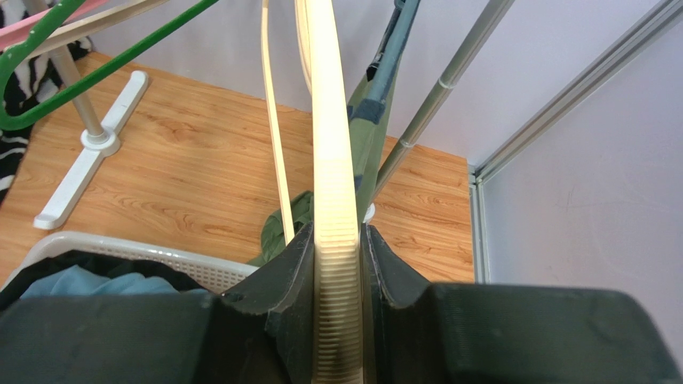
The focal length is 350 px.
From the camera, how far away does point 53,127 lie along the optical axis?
65.1cm

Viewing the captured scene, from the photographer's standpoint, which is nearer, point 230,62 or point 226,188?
point 226,188

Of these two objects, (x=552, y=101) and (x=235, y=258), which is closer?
(x=235, y=258)

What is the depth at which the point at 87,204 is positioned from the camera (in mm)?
600

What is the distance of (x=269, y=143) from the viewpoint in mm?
758

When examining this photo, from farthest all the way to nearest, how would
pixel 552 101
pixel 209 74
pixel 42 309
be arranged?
pixel 209 74, pixel 552 101, pixel 42 309

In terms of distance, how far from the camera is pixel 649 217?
47.6 cm

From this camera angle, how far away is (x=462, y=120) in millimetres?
777

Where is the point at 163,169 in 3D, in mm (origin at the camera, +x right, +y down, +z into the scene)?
(-337, -41, 666)

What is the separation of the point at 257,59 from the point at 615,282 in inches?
29.12

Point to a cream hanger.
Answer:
(332, 159)

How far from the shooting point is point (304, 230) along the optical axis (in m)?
0.132

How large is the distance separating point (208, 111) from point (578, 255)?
30.24 inches

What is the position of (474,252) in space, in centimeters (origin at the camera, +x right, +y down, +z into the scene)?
(30.7, 13.7, 76.5)

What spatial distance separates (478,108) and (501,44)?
155 mm

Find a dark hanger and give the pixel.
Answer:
[398, 37]

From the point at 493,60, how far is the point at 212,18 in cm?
53.8

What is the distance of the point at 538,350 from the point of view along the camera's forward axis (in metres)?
0.030

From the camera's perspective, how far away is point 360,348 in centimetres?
10.5
